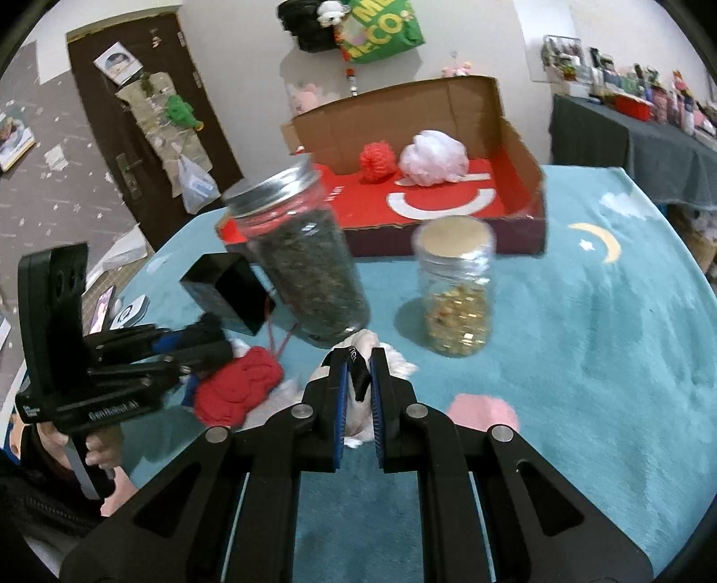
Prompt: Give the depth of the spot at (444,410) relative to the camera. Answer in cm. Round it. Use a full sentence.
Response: From the lens, the spot at (444,410) is about 14cm away.

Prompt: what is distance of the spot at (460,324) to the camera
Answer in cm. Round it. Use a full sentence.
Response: The z-distance from the camera to the spot at (460,324) is 15cm.

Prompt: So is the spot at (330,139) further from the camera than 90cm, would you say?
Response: no

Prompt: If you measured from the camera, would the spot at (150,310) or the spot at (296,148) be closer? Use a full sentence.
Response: Of the spot at (150,310) and the spot at (296,148), the camera is closer to the spot at (150,310).

